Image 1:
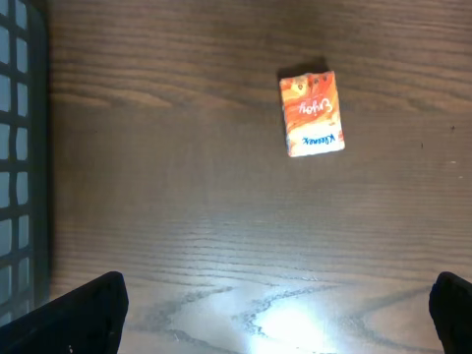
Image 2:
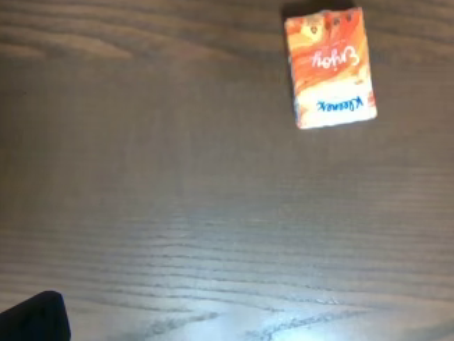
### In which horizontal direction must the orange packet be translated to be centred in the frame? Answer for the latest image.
Left.

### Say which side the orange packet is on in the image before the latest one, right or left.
Right.

